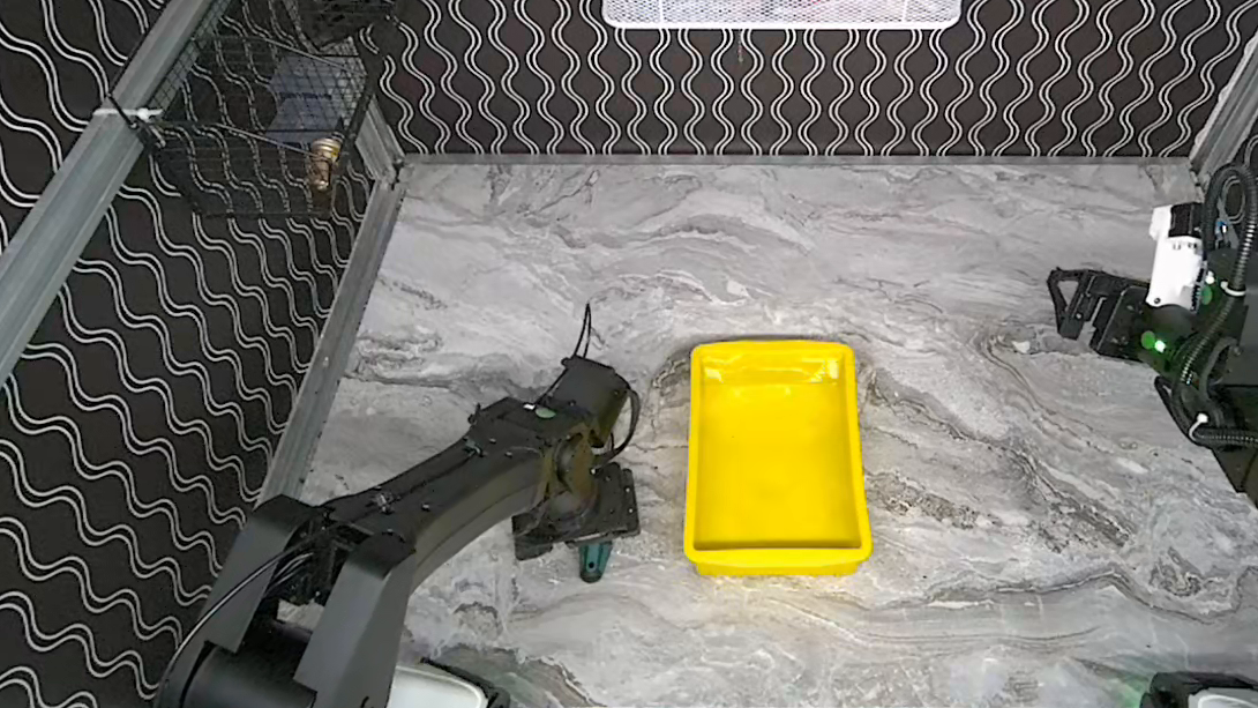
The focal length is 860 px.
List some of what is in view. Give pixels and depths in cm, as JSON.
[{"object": "black wire mesh basket", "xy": [274, 84], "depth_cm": 92.5}, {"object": "yellow plastic bin", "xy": [778, 471], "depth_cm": 92.7}]
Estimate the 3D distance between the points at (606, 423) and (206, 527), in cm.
45.4
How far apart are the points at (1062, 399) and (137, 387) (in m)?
0.933
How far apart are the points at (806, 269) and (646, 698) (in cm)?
52.5
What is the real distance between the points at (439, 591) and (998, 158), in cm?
92.6
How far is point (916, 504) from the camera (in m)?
0.920
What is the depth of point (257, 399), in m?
0.960
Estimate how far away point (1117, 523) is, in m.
0.903
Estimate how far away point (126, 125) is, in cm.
70.7
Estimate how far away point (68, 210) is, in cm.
64.9
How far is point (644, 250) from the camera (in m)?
1.131
